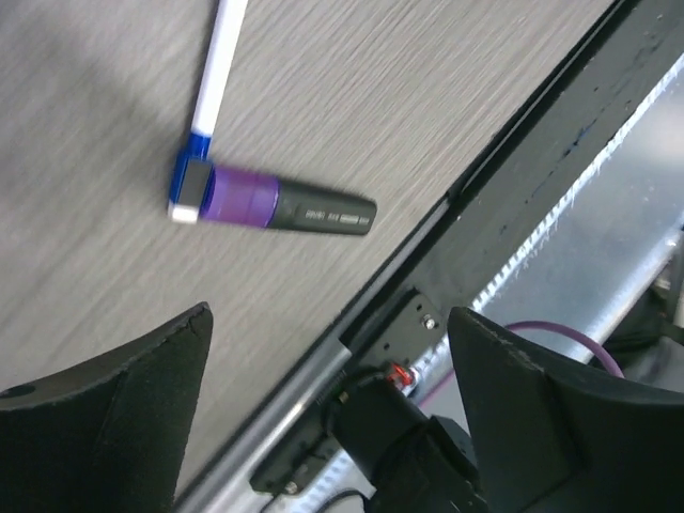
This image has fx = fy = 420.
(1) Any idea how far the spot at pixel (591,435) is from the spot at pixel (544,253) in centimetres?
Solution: about 40.7cm
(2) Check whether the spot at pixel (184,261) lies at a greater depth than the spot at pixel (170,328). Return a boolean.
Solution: true
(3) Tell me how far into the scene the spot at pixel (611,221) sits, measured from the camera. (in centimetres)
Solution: about 50.9cm
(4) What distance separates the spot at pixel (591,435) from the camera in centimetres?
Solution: about 6.8cm
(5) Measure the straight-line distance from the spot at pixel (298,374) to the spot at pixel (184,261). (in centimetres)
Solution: about 14.5cm
